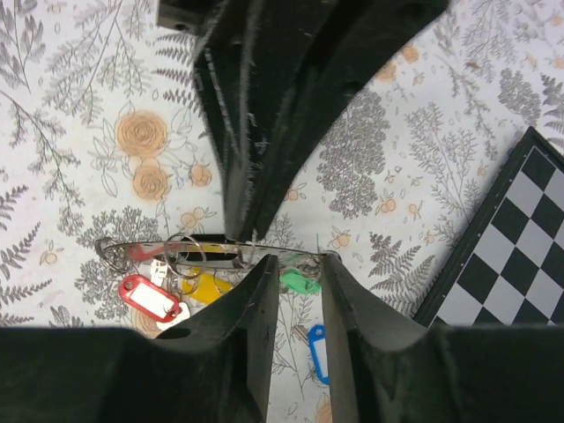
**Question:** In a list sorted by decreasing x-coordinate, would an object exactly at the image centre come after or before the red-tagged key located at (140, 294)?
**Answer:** before

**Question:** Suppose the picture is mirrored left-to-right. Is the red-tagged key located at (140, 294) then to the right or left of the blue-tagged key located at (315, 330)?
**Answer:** right

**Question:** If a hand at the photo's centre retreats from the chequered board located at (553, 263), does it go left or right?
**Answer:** left

